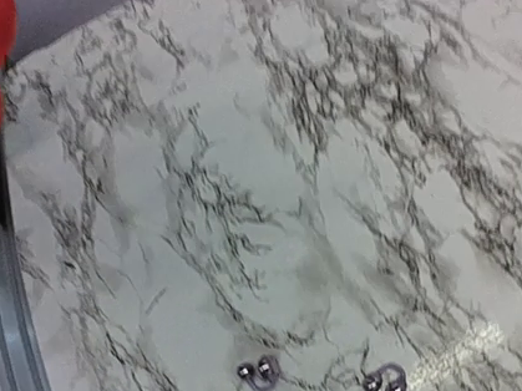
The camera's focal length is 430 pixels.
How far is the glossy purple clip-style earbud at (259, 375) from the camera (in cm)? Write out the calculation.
True size ~ 2.6 cm
Edge pixels: (244, 381), (279, 370)
Size in pixels = sqrt((279 - 244)**2 + (381 - 370)**2) = 37 px
Depth = focal length * true size / size in pixels = 430 * 2.6 / 37 = 30.2 cm
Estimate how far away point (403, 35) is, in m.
0.402
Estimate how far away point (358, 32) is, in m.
0.409
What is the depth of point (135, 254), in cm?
35.0
